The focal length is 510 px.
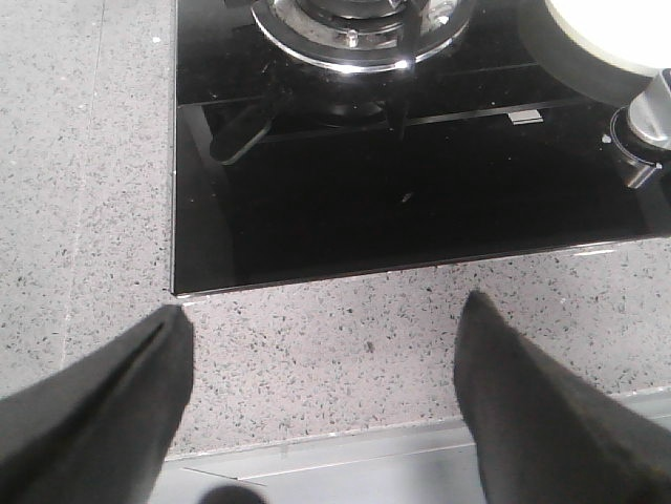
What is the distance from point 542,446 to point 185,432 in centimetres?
22.6

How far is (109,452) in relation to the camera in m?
0.077

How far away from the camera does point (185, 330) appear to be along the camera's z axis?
0.350 ft

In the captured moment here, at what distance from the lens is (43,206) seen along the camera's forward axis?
13.11 inches

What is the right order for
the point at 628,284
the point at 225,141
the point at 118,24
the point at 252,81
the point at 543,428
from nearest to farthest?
1. the point at 543,428
2. the point at 628,284
3. the point at 225,141
4. the point at 252,81
5. the point at 118,24

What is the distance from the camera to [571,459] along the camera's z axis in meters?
0.074

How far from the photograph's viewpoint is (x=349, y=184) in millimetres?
331

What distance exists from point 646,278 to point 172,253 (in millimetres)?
280

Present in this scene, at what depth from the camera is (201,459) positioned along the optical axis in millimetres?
260

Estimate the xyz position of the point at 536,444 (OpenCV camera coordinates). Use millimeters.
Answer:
(32, 34, 83)

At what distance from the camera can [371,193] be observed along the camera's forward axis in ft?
1.074

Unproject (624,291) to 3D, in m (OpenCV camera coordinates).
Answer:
(0.165, 0.036, 0.297)

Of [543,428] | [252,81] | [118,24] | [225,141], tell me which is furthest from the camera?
[118,24]

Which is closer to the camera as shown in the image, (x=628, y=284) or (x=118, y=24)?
(x=628, y=284)

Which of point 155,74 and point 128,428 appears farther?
point 155,74

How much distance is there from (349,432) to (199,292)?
0.378 feet

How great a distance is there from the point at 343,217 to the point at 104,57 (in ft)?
0.759

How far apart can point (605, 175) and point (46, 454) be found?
0.341 meters

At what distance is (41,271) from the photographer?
0.312m

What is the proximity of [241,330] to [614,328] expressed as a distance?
0.208 m

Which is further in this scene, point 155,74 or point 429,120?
point 155,74

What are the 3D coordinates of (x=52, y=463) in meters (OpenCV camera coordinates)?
(-0.035, 0.029, 0.064)

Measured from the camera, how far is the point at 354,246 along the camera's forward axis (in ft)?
1.019
